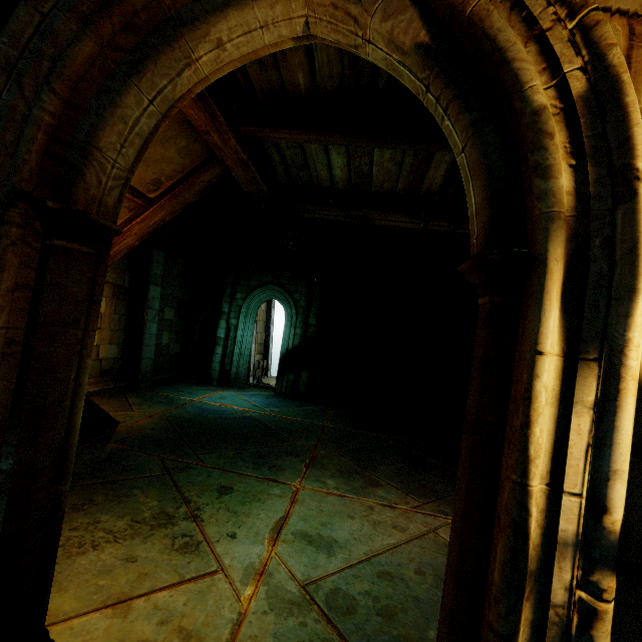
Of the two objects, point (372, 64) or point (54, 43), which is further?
point (372, 64)

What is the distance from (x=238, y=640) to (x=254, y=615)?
276 mm

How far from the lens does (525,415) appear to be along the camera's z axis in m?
1.11

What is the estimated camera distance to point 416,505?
5605 millimetres

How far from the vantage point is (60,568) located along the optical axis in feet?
10.6

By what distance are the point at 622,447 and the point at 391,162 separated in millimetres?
4015

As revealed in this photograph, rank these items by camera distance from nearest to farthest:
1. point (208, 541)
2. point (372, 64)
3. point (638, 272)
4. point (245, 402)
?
point (638, 272), point (372, 64), point (208, 541), point (245, 402)

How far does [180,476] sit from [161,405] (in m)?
4.40

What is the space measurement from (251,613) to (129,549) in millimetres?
1610

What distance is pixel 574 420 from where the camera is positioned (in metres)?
1.07

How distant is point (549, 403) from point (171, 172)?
4.19m

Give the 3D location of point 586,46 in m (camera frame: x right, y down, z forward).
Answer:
(0.91, -0.94, 1.10)

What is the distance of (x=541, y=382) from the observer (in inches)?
43.4

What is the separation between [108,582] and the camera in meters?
3.15

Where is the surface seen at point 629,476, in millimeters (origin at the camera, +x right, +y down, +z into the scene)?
(1011, 511, 1052)

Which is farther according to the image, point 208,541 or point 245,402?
point 245,402

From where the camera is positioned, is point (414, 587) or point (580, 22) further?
point (414, 587)

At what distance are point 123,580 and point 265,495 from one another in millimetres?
2270

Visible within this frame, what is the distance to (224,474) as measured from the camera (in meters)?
5.66

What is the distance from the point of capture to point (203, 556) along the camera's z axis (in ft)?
12.1

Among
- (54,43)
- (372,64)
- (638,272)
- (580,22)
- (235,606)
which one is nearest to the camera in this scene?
(638,272)

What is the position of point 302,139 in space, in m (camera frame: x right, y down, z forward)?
(-0.20, -1.96, 3.48)

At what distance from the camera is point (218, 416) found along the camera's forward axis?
29.3 ft
